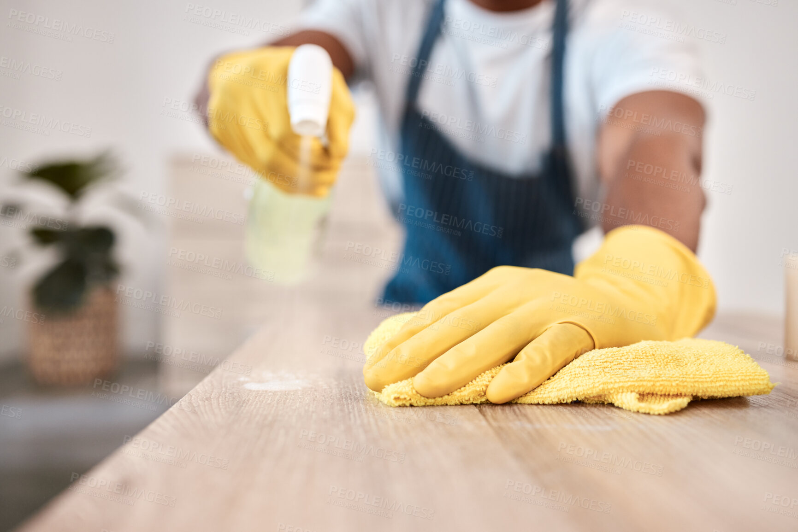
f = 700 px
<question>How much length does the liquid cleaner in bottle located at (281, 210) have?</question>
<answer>285mm.</answer>
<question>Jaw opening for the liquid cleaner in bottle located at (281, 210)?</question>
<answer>89mm.</answer>
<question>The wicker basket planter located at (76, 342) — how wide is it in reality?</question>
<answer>262mm.</answer>
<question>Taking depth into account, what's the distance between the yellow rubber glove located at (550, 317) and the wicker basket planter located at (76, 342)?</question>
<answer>1516mm.</answer>
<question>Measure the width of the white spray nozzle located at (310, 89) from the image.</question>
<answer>35mm.</answer>
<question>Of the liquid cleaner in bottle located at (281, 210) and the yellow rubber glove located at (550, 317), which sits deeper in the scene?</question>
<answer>The liquid cleaner in bottle.</answer>
